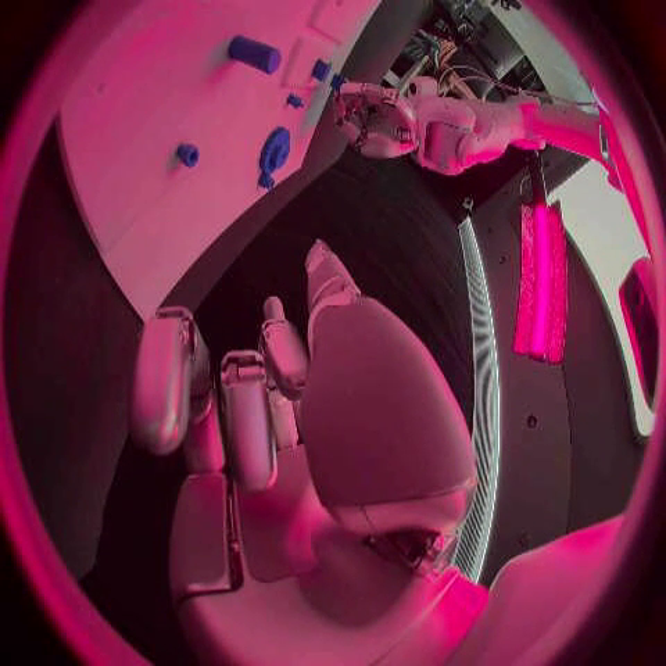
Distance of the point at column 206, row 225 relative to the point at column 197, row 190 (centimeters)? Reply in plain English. In the real scene, the point at column 197, row 190 and the point at column 206, row 225 are separated by 5.4 cm, point to point.
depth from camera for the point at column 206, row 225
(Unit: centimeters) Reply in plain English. The camera is separated from the point at column 206, row 225 by 19.1 cm.
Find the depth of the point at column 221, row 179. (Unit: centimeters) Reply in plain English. Along the camera's viewing axis, the point at column 221, row 179 is 16.6 cm out.
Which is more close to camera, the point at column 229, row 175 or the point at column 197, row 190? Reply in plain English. Of the point at column 229, row 175 and the point at column 197, row 190, the camera is closer to the point at column 197, row 190.
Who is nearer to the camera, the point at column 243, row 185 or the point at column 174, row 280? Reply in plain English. Of the point at column 243, row 185 and the point at column 174, row 280, the one in front from the camera's view is the point at column 174, row 280.
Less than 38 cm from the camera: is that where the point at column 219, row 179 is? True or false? True.
